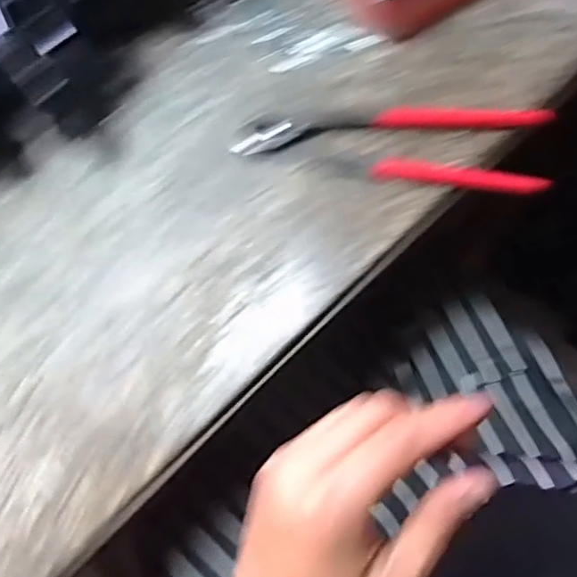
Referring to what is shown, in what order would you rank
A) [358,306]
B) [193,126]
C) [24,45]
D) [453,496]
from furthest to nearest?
[358,306]
[193,126]
[24,45]
[453,496]

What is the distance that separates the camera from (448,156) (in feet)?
1.281

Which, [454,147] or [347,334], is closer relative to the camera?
[454,147]

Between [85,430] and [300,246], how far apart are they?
178 millimetres

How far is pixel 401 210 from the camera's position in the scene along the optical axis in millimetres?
375

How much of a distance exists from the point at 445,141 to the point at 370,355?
0.246 meters

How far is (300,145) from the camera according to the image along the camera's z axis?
393 mm

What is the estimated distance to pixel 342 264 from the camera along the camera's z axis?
0.380 m

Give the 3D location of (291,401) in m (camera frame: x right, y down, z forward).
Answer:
(0.006, 0.110, 0.582)

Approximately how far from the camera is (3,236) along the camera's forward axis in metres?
0.418

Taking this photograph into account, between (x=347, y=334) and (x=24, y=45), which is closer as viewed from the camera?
(x=24, y=45)

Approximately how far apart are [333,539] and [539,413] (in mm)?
340

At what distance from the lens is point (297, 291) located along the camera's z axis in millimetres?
383

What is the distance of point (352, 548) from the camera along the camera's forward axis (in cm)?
21.1

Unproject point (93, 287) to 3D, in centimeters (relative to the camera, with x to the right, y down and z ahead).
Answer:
(-12.7, -0.1, 40.3)

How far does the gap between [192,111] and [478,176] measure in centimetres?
20.1

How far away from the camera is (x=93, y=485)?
0.380m

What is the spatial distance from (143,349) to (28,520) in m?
0.122

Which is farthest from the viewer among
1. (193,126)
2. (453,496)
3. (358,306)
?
(358,306)

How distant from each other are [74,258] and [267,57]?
19.1cm

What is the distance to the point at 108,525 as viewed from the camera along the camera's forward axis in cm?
37.6

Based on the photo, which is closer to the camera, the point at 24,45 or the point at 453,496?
the point at 453,496

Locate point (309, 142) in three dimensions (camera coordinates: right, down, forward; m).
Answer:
(0.016, -0.099, 0.393)
